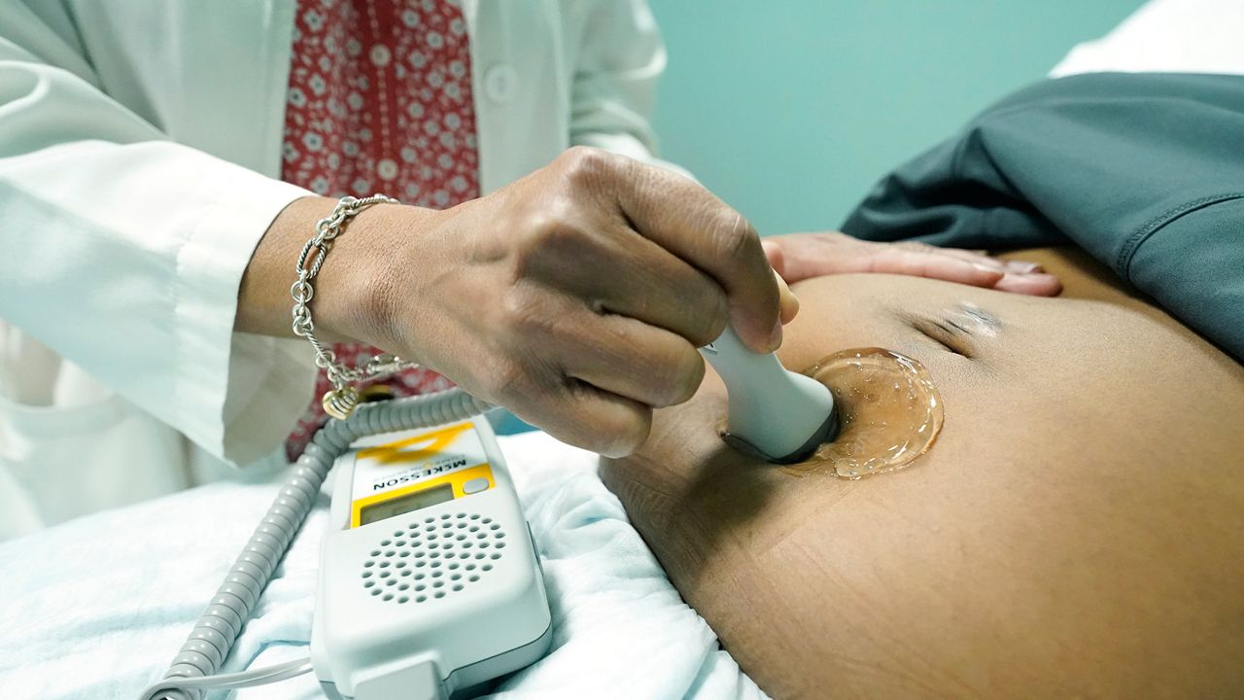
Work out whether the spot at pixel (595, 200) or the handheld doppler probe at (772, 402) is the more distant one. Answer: the handheld doppler probe at (772, 402)
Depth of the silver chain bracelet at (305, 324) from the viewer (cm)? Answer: approximately 29.2 centimetres
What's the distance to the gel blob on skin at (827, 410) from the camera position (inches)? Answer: approximately 10.9 inches
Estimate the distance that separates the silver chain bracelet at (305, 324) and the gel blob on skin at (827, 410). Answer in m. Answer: approximately 0.180 metres
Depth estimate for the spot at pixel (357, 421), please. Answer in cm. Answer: approximately 32.8 centimetres
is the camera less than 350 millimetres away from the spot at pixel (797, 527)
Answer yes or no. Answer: yes
